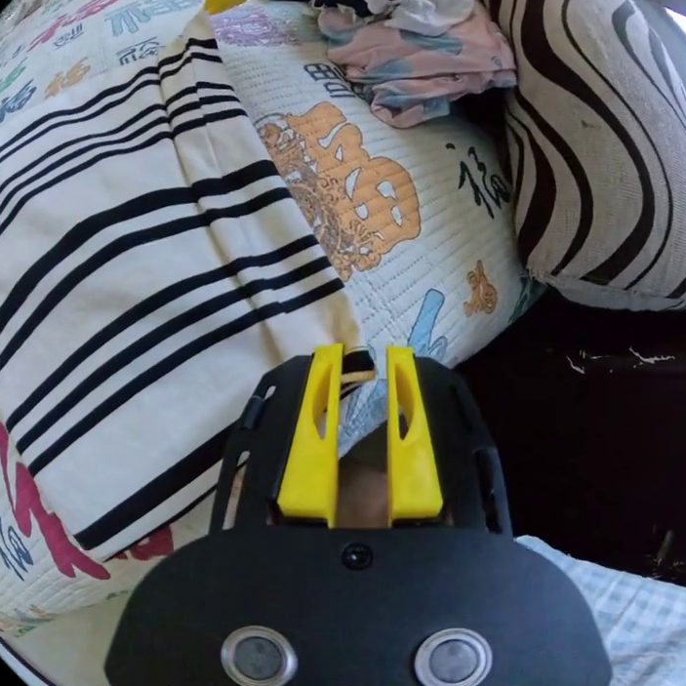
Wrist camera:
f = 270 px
Q1. Is the spot at pixel x=353, y=293 set back farther from the camera than the spot at pixel x=145, y=385? Return JSON.
A1. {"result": true}

Q2. farther from camera: the spot at pixel x=226, y=243 than the spot at pixel x=434, y=467? Return JSON.
A2. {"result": true}

Q3. Depth estimate for the spot at pixel x=236, y=383, please. Answer in centimeters. Return JSON.
A3. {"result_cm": 16.0}

Q4. depth of the spot at pixel x=264, y=244
Answer in centimeters. Return JSON.
A4. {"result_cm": 17.2}

Q5. Give an estimate of the distance between the spot at pixel x=226, y=243 and the spot at pixel x=353, y=293. Answer in centimeters. Return JSON.
A5. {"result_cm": 9.6}

Q6. In this picture, how far from the camera is the spot at pixel x=157, y=189 in centimeters? Return JSON.
A6. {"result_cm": 14.9}

